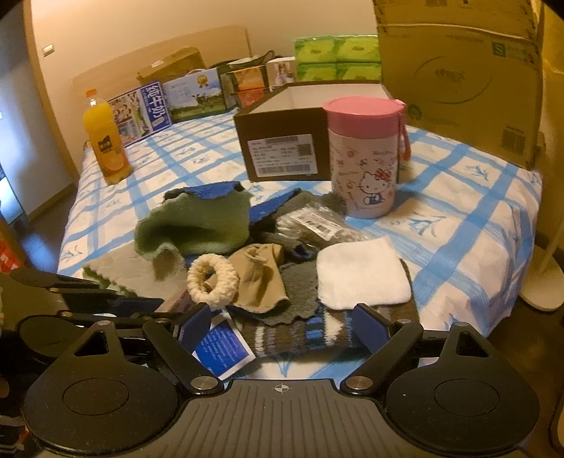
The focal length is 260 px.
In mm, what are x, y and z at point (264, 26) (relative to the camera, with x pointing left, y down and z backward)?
(121, -1553, -1410)

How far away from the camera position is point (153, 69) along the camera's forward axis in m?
1.249

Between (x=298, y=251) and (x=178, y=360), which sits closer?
(x=178, y=360)

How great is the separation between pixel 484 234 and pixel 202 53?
201.6 cm

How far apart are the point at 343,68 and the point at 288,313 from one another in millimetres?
690

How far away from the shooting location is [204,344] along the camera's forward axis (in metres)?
0.206

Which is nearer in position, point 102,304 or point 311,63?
point 102,304

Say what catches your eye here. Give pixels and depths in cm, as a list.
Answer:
- cream scrunchie (212, 284): 20.9 cm
- pink-lidded Hello Kitty canister (365, 159): 26.9 cm
- green-grey fleece cloth (194, 226): 25.4 cm
- striped knit sock (303, 333): 18.5 cm
- big cardboard box (462, 70): 35.6 cm
- orange juice bottle (106, 141): 53.3 cm

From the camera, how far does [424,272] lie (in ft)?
0.774

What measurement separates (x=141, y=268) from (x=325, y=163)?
11.42 inches

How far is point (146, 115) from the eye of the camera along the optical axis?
0.906 meters

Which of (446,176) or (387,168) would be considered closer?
(387,168)

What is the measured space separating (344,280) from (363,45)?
0.658 meters

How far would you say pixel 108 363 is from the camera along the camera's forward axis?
0.182 ft

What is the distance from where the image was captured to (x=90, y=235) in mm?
407

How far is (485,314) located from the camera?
20.1cm

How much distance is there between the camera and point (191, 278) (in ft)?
0.685

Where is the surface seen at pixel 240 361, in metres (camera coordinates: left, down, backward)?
(0.031, 0.091, -0.189)
